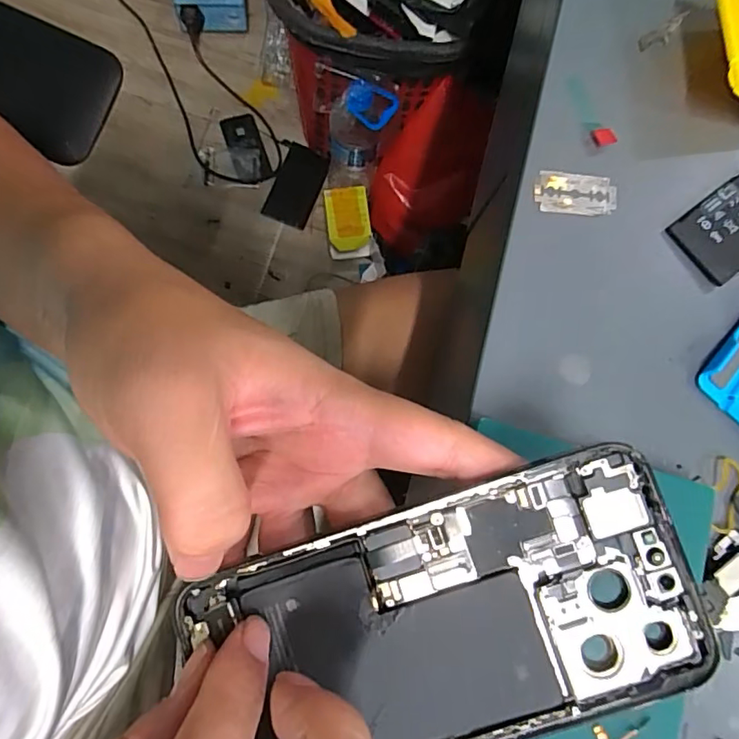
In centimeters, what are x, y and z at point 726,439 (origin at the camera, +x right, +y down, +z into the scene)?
(16.9, 3.3, 24.5)

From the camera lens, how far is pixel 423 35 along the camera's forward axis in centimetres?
69.2

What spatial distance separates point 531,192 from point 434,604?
195mm

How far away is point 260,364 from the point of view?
15.9cm

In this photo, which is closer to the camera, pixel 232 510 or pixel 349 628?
pixel 232 510

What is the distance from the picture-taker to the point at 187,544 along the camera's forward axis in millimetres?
135

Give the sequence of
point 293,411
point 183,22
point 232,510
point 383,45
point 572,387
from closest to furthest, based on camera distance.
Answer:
1. point 232,510
2. point 293,411
3. point 572,387
4. point 383,45
5. point 183,22

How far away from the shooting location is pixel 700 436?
0.244 metres

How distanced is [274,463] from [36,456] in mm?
183

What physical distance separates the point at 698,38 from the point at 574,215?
0.437 feet

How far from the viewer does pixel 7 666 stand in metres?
0.282

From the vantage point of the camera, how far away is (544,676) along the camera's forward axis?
0.161 m

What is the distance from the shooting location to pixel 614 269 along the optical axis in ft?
0.840

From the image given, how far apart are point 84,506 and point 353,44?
0.640 meters

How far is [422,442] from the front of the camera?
16.9 cm

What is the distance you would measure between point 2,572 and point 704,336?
0.364 meters

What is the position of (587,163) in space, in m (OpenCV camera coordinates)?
(0.111, -0.105, 0.264)

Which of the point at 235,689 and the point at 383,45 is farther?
the point at 383,45

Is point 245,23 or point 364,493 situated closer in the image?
point 364,493

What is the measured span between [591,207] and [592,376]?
8.6 centimetres

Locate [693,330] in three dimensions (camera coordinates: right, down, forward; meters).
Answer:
(0.158, -0.019, 0.254)

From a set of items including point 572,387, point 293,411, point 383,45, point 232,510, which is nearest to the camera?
point 232,510

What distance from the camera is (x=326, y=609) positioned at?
0.549 feet
